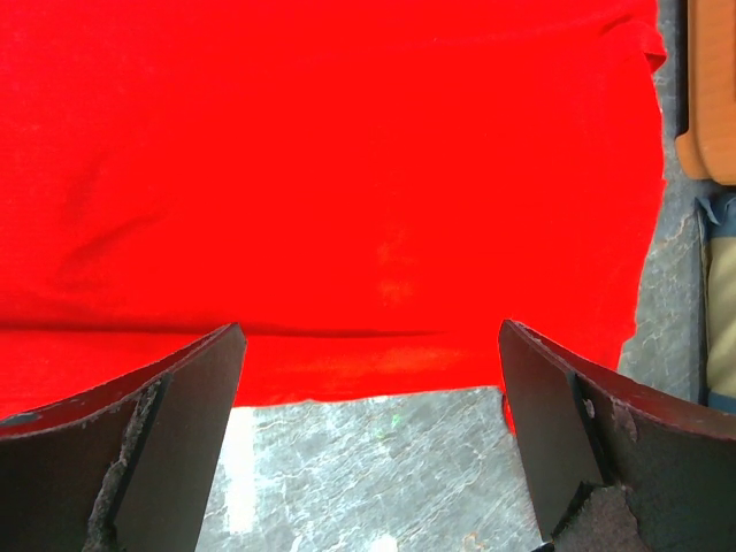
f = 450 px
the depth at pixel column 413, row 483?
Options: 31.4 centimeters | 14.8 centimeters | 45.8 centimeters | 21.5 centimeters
31.4 centimeters
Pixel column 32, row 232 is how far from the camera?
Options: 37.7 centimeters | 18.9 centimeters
18.9 centimeters
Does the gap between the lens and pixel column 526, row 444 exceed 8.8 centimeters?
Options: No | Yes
Yes
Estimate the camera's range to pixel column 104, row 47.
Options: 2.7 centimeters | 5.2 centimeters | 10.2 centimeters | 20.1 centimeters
20.1 centimeters
